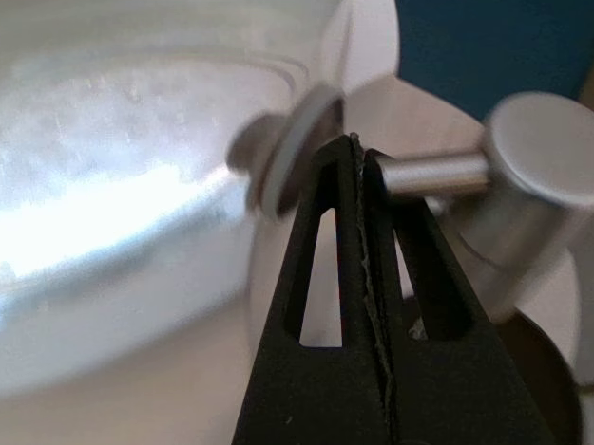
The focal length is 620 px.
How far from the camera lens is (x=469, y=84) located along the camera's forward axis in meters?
0.882

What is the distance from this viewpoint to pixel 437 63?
898mm

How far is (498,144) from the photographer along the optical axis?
0.346 ft

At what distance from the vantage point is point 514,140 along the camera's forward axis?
10.6 cm

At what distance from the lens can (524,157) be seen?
0.104 metres

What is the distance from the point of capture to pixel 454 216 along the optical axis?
0.114 meters

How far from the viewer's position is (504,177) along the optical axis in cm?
10.4

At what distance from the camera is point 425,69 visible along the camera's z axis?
887 millimetres

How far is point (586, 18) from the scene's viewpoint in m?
0.979
